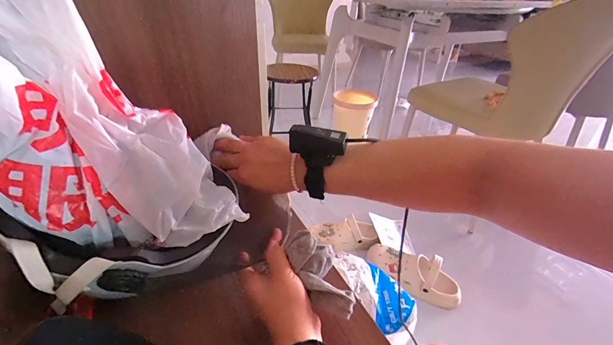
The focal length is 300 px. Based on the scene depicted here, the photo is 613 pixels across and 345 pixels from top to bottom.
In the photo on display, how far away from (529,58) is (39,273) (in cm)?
134.9

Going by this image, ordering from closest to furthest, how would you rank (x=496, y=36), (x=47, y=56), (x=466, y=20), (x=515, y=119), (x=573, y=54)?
(x=47, y=56) → (x=573, y=54) → (x=515, y=119) → (x=466, y=20) → (x=496, y=36)

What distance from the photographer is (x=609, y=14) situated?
0.857m

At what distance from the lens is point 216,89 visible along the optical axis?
494 mm

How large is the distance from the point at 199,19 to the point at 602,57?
4.394 ft

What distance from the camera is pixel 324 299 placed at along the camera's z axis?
34.6cm

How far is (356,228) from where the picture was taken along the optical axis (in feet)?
3.576

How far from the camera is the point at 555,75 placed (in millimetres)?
1111

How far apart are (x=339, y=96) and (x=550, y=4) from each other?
4.566 ft

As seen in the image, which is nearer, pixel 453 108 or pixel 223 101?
pixel 223 101

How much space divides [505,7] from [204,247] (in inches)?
74.65

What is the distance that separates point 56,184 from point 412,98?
1257 millimetres

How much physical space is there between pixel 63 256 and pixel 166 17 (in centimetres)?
32.4

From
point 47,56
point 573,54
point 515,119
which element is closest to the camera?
point 47,56

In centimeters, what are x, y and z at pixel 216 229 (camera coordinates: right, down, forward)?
(-10.8, 6.8, 36.0)

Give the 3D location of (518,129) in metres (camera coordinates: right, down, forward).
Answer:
(0.979, -0.197, 1.384)

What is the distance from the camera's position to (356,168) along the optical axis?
380 millimetres

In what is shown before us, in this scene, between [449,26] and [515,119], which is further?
[449,26]

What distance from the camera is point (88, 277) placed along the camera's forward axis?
29.2cm

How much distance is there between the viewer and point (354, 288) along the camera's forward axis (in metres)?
0.728

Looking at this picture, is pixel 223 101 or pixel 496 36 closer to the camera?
pixel 223 101

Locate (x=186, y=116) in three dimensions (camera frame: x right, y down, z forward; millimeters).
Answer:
(-195, -90, 485)

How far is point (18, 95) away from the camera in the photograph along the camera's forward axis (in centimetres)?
25.9
